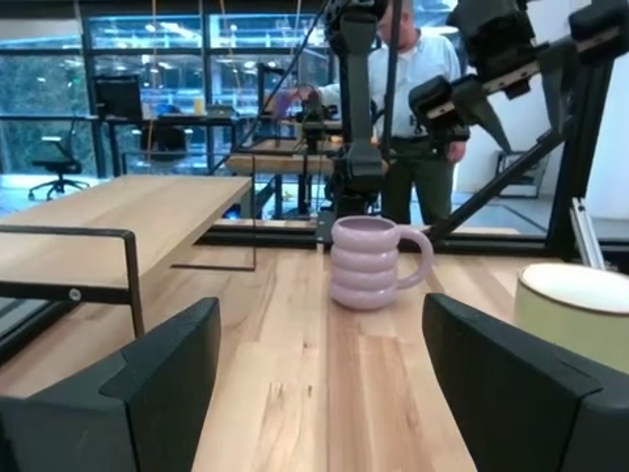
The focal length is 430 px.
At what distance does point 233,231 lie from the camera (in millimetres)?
830

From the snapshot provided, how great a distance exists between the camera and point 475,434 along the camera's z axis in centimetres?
8.6

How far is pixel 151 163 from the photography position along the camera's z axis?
3.54 meters

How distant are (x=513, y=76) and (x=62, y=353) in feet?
1.77

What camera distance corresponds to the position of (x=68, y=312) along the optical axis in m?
0.51

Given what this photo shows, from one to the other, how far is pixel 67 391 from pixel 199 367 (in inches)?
1.21

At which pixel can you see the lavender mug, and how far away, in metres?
(374, 262), 0.529 metres

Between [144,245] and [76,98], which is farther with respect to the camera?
[76,98]

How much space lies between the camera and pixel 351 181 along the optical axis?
2.346 feet

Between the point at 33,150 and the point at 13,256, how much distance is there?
469.8 cm

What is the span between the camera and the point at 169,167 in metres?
3.54

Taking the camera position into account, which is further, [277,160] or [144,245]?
[277,160]

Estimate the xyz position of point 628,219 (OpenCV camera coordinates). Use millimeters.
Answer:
(2755, -144, 3946)

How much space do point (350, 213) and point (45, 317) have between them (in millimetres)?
497

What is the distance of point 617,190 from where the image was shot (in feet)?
12.86

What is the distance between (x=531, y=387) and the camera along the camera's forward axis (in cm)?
7.0

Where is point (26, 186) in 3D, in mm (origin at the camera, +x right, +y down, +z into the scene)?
(-2821, -483, 3924)

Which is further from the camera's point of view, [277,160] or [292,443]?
[277,160]
